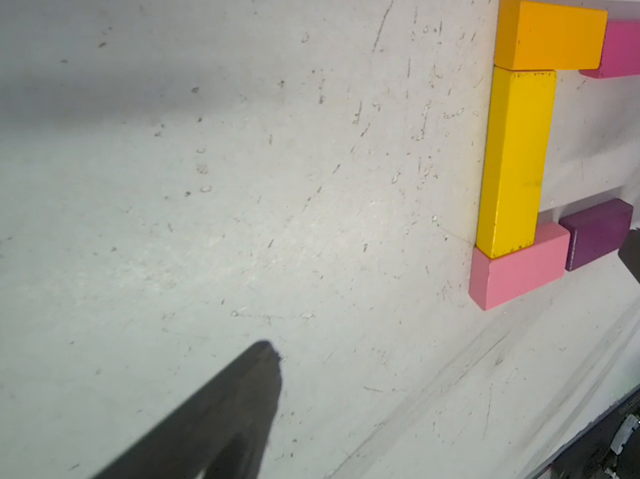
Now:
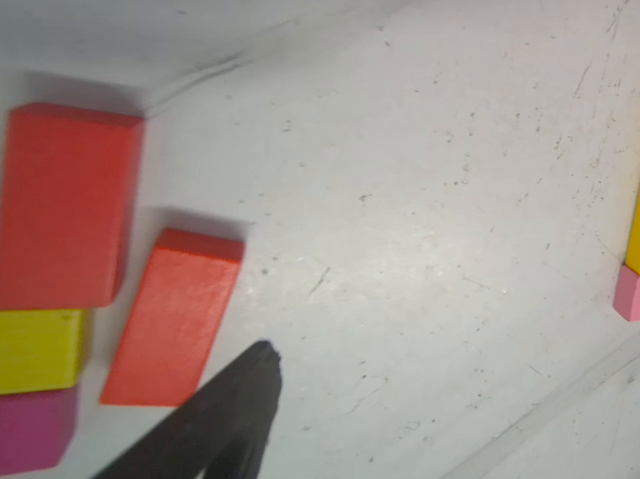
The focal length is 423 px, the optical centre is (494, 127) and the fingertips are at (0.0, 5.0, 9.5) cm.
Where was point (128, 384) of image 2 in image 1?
out of view
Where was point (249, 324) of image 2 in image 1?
out of view
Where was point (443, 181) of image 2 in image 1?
[161, 195]
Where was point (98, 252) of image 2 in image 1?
out of view
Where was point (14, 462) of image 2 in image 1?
out of view
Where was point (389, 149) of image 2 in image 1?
[27, 161]
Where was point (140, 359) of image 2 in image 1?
out of view
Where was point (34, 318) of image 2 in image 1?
out of view
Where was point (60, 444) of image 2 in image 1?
out of view
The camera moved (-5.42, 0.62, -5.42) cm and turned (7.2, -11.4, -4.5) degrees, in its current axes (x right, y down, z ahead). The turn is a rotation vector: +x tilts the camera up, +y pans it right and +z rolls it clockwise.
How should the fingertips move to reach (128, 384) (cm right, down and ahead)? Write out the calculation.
Match in image 1: out of view, so can't triangulate
Estimated depth ≈ 15.3 cm
Right of the camera ≈ -13.3 cm
Down from the camera ≈ 8.8 cm
Offset = (right, down, depth) − fingertips = (-13.3, 8.8, 15.3) − (0.0, 5.0, 9.5) = (-13.3, 3.8, 5.8) cm
Between the fingers? no
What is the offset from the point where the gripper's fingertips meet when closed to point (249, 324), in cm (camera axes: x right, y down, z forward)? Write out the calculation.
Match in image 1: out of view, so can't triangulate
Estimated depth ≈ 17.9 cm
Right of the camera ≈ -10.4 cm
Down from the camera ≈ 7.8 cm
Offset = (right, down, depth) − fingertips = (-10.4, 7.8, 17.9) − (0.0, 5.0, 9.5) = (-10.4, 2.8, 8.4) cm
Between the fingers? no
